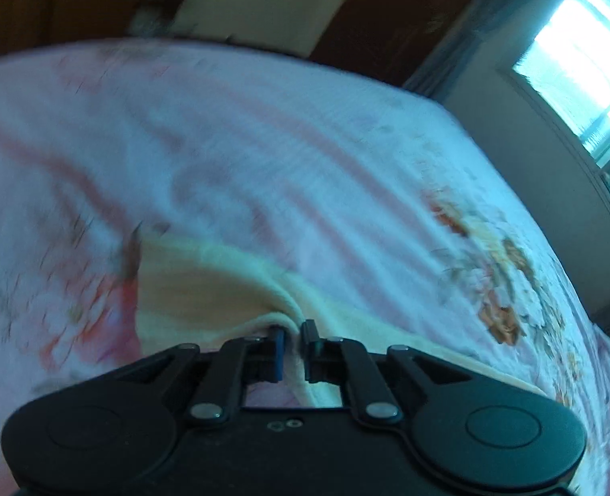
Give me the range from the camera to the surface at (466, 88). Tell me briefly.
The camera is 1.43 m from the surface at (466, 88).
Depth-wise, which is further back, the surface at (170, 84) or the surface at (443, 75)? Tell me briefly.
The farther one is the surface at (443, 75).
i need the depth for the surface at (376, 57)
Tell me briefly.
I'd say 1.71 m.
Depth check: which is nearer the camera, the surface at (480, 241) or the surface at (526, 163)? Tell me briefly.
The nearer one is the surface at (480, 241).
Quick check: how far is the surface at (170, 84) from the surface at (376, 57)? Tell me briefly.
About 1.96 m, straight-line.
Distance of the surface at (462, 211) from the lens? Tell me briefly.
Looks like 0.43 m.
